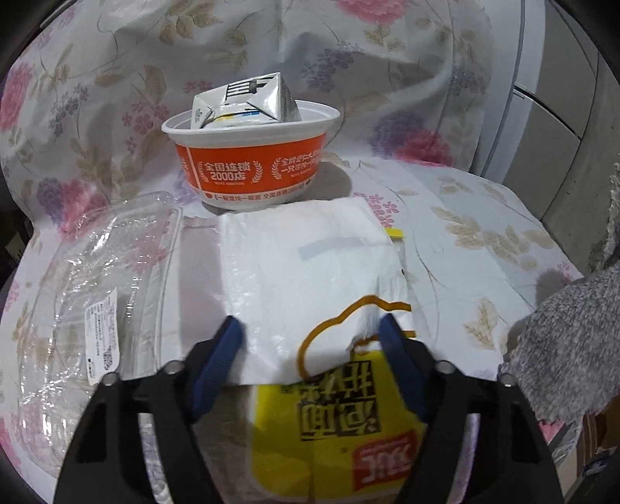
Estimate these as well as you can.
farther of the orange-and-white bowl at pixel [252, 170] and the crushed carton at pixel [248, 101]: orange-and-white bowl
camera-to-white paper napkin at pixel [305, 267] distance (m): 0.133
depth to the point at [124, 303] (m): 0.126
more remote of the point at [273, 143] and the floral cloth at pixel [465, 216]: floral cloth at pixel [465, 216]
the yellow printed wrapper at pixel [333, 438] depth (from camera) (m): 0.084
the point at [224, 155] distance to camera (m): 0.132
